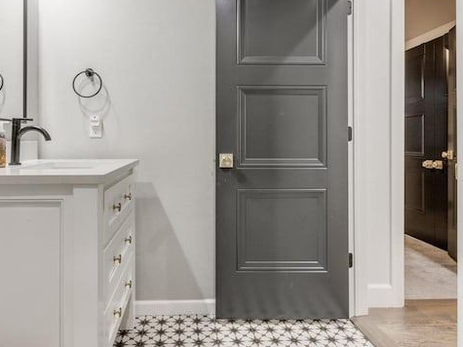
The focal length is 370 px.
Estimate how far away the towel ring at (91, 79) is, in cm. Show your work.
Edges: (71, 83), (103, 83)
True size ≈ 18.8 cm
Size in the image = 103 - 71 = 32 px
Distance = focal length × true size / size in the image = 370 × 18.8 / 32 = 217.4 cm
